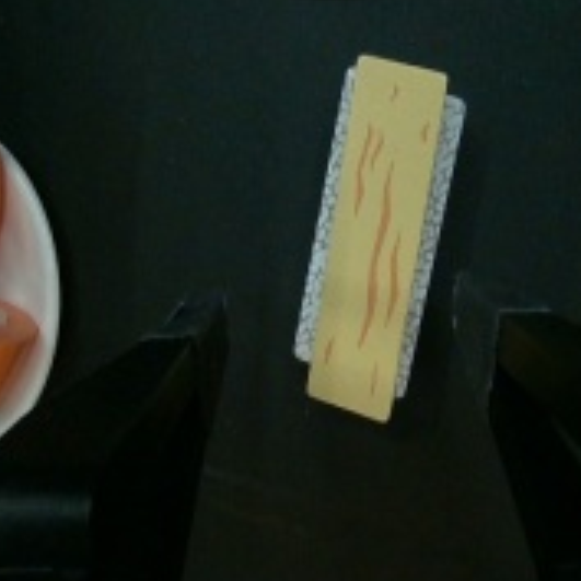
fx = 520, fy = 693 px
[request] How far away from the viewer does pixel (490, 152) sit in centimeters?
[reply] 16.0 cm
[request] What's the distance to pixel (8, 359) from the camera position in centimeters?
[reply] 18.0 cm
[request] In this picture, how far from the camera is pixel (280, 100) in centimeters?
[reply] 17.9 cm
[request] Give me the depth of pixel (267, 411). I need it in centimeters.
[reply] 19.2 cm
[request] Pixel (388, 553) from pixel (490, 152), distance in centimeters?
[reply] 10.9 cm
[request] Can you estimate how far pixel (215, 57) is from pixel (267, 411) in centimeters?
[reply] 9.8 cm
